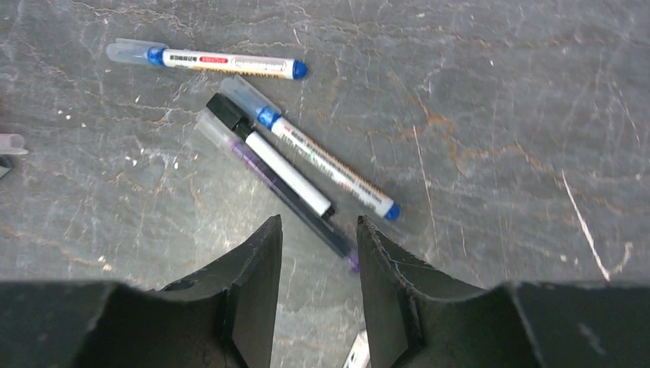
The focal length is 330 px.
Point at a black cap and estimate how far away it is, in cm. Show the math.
Pixel: (220, 105)
Edge pixels: (212, 97), (250, 133)
Span in the image = √((250 − 212)² + (133 − 97)²) = 52 px
Physical span ≈ 3.3 cm
Depth = focal length × physical span ÷ span in the image = 330 × 3.3 ÷ 52 = 20.9 cm
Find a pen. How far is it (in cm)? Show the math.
Pixel: (132, 51)
Edge pixels: (106, 48), (307, 71)
Span in the image = √((307 − 106)² + (71 − 48)²) = 202 px
Physical span ≈ 13.7 cm
Depth = focal length × physical span ÷ span in the image = 330 × 13.7 ÷ 202 = 22.4 cm
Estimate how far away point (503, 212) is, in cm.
19.6
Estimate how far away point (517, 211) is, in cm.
19.5
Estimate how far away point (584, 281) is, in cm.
19.2
